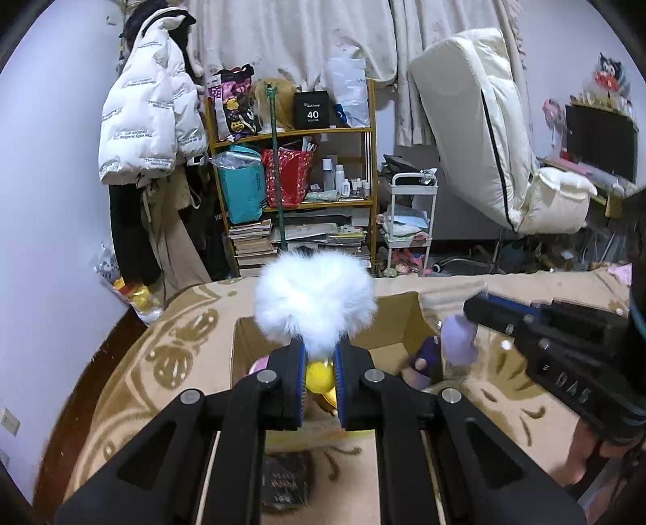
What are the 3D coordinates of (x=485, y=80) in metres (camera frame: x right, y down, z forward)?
(0.501, -0.553, 0.465)

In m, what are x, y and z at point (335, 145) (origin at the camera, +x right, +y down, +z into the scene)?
(0.080, -0.602, 1.175)

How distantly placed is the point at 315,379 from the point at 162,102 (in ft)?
3.024

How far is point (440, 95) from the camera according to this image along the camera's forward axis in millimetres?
722

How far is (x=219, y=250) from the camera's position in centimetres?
114.5

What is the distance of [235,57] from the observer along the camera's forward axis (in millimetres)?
835

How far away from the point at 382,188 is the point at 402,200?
0.151m

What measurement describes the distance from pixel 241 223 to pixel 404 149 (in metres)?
0.914

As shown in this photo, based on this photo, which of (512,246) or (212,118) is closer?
(212,118)

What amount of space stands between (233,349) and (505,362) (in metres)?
0.421

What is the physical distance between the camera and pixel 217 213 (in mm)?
1119

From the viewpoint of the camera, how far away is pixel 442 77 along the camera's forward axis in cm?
63.4

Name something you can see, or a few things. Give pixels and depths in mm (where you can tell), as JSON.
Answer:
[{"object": "white fluffy pompom toy", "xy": [315, 299], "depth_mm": 107}, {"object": "yellow plush", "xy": [321, 376], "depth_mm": 102}, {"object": "dark booklet", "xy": [285, 481]}]

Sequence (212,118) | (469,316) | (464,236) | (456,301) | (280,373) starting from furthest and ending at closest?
(464,236), (212,118), (456,301), (469,316), (280,373)

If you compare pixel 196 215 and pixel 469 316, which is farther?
pixel 196 215

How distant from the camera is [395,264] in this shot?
1182 mm

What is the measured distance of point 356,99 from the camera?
850mm

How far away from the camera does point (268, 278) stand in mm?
112
